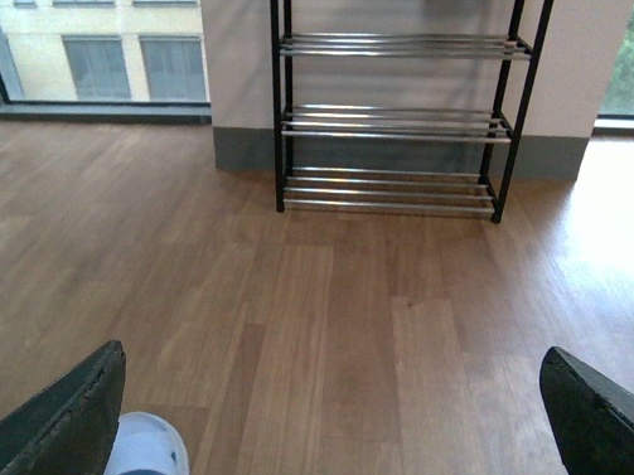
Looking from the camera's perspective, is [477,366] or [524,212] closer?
[477,366]

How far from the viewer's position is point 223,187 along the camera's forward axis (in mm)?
1282

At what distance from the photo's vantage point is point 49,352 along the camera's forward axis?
0.77 m

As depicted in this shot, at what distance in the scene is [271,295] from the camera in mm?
904

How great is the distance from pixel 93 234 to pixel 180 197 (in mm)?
241

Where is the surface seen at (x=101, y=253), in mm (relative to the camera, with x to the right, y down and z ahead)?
(-442, 34, 1006)

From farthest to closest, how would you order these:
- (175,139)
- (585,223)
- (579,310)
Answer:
(175,139)
(585,223)
(579,310)

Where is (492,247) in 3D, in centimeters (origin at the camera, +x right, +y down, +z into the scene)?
(36.4, 2.1, 106.3)

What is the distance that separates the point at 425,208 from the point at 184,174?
64.0 centimetres

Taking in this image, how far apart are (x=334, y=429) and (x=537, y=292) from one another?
0.48 meters

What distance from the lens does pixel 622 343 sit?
816 millimetres

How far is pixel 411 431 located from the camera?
26.34 inches

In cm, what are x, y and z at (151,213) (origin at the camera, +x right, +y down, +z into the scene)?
(-38.5, -5.6, 115.3)

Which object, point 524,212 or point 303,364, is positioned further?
point 524,212

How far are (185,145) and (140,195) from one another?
35.2 cm

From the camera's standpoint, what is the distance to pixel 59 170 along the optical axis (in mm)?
1352

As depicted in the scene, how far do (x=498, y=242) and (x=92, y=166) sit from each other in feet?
3.54

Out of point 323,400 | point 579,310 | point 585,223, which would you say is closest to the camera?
point 323,400

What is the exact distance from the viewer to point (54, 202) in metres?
1.19

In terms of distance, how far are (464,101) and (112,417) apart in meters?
1.33

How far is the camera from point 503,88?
1234 millimetres

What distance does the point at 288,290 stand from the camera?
916 mm

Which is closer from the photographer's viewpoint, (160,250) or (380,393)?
(380,393)
